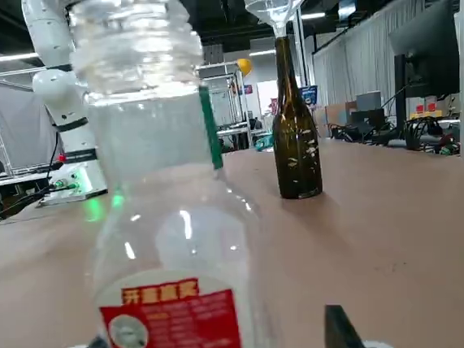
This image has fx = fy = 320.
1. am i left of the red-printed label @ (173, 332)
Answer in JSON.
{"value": false}
